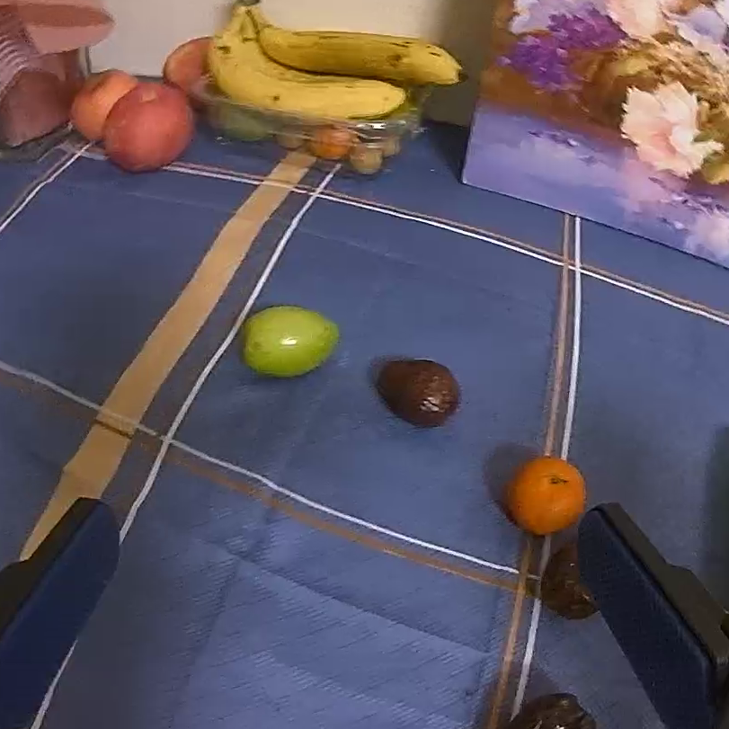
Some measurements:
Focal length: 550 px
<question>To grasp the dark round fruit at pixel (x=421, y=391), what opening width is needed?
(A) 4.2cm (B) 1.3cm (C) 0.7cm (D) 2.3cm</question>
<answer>A</answer>
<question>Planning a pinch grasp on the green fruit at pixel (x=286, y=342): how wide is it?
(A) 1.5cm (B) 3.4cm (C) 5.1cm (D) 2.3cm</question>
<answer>C</answer>
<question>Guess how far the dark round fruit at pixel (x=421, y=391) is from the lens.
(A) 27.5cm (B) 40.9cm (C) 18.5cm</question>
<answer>A</answer>
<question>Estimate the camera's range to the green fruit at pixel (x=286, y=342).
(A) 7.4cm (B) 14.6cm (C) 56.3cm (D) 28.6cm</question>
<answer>D</answer>
